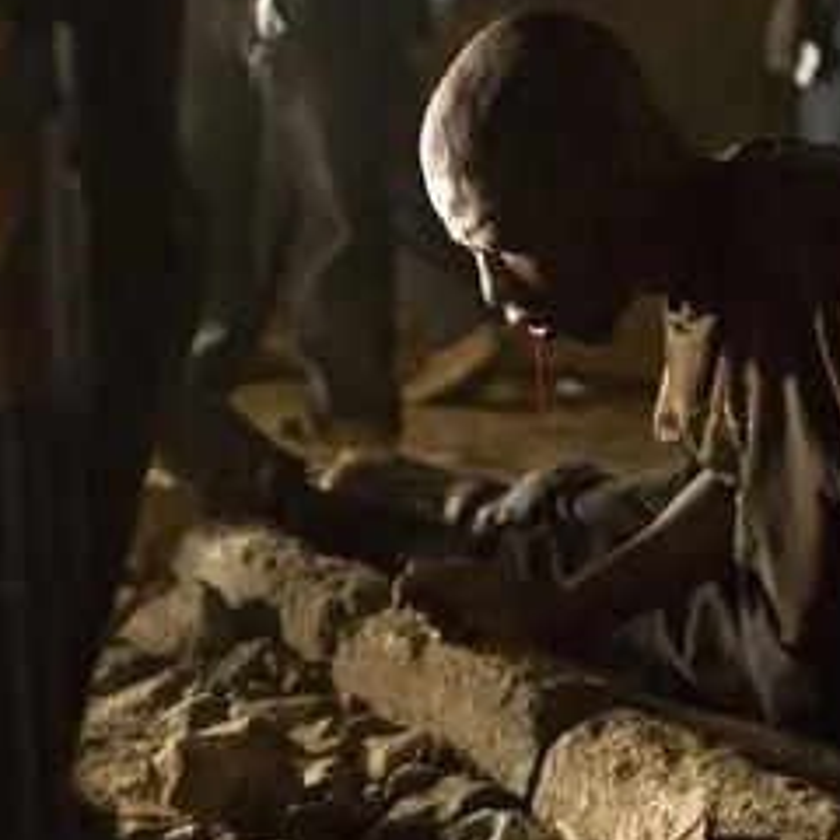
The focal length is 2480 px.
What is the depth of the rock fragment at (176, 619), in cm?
332.2
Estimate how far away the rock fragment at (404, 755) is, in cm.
281.8
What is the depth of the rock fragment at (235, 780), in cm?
266.2
